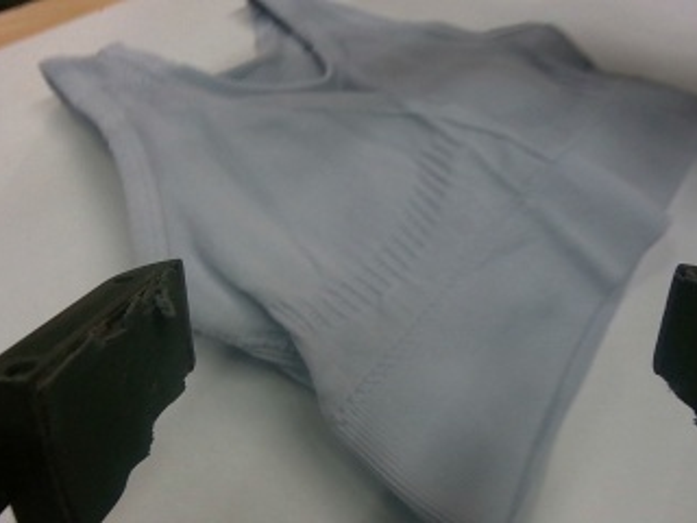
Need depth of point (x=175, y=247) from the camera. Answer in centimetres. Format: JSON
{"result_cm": 17.7}
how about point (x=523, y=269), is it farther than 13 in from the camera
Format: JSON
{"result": false}
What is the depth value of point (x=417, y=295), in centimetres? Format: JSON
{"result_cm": 17.7}
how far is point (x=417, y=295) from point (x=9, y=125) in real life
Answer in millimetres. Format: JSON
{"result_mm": 264}
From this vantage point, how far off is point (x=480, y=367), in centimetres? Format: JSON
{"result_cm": 16.9}
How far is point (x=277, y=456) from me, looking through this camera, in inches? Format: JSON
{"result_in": 6.7}
